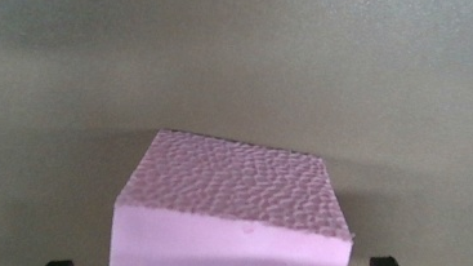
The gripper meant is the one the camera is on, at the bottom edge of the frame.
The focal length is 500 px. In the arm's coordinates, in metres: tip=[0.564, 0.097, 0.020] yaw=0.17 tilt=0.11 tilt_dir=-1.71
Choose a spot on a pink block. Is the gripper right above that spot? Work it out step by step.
Pink block: at (232, 236)
Spot straight below the gripper: (224, 265)
Offset right in the image ≈ 0.006 m
Offset up in the image ≈ 0.030 m
Image right, in the arm's axes = (cos(yaw), sin(yaw)) = (cos(0.17), sin(0.17)) = (0.986, 0.169)
Image up, in the arm's axes = (-sin(yaw), cos(yaw)) = (-0.169, 0.986)
Move = offset right × image right + offset up × image up = 0.006 × (0.986, 0.169) + 0.030 × (-0.169, 0.986) = (0.001, 0.031) m
Goal = tip + move = (0.564, 0.097) + (0.001, 0.031) = (0.565, 0.128) m
Distance to move = √(0.001² + 0.031²) = 0.031 m
Lined up (within 0.02 m)? 0.031 ≥ 0.02, so no
